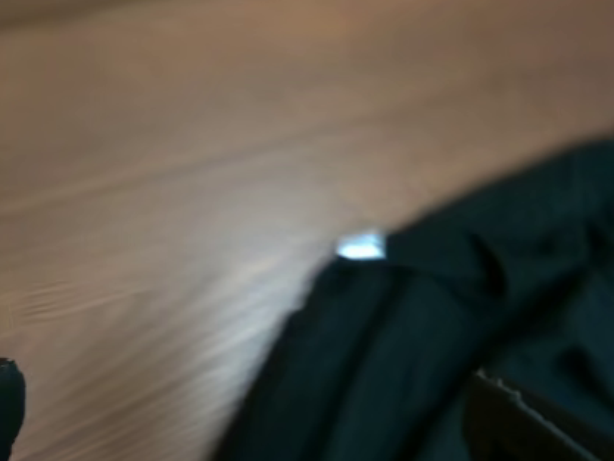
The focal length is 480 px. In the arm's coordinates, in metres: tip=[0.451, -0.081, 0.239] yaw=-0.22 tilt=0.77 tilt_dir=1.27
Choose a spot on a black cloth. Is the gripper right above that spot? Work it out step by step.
Black cloth: pixel (544, 284)
Going straight down, the gripper lands at: (214, 375)
Gap right in the picture ≈ 0.247 m
Gap up in the picture ≈ 0.067 m
Picture right, in the arm's axes = (cos(yaw), sin(yaw)) = (cos(-0.22), sin(-0.22)) = (0.976, -0.218)
Picture up, in the arm's axes = (-sin(yaw), cos(yaw)) = (0.218, 0.976)
Move = gap right × picture right + gap up × picture up = 0.247 × (0.976, -0.218) + 0.067 × (0.218, 0.976) = (0.256, 0.012) m
Target = tip + move = (0.451, -0.081) + (0.256, 0.012) = (0.707, -0.069) m
Distance to move = √(0.256² + 0.012²) = 0.256 m
Lined up (within 0.02 m)? 0.256 ≥ 0.02, so no
